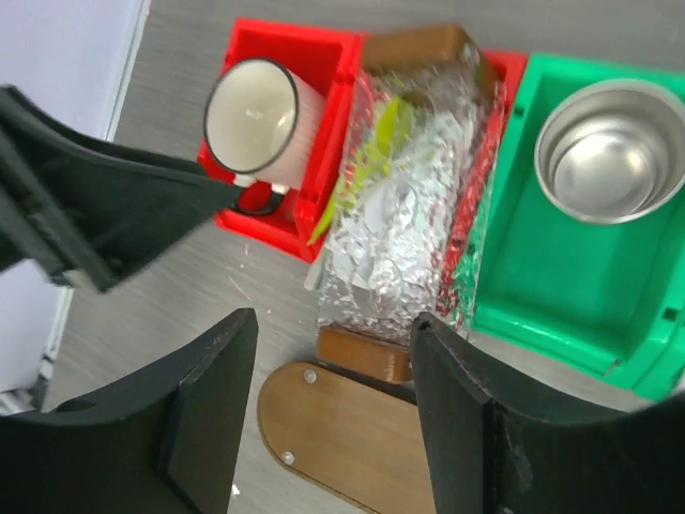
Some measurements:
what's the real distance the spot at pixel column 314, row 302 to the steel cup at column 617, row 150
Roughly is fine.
Roughly 272 mm in a straight line.

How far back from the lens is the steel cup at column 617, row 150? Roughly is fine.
About 324 mm.

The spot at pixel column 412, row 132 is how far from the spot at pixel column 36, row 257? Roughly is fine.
It's about 212 mm.

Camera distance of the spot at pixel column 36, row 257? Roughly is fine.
About 214 mm from the camera.

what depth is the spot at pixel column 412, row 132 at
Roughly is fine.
283 mm, roughly.

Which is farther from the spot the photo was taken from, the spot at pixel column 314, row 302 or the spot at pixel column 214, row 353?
Farther: the spot at pixel column 314, row 302

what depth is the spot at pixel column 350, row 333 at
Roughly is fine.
Around 262 mm.

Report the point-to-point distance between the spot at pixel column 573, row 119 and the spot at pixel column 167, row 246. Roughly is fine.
Roughly 255 mm in a straight line.

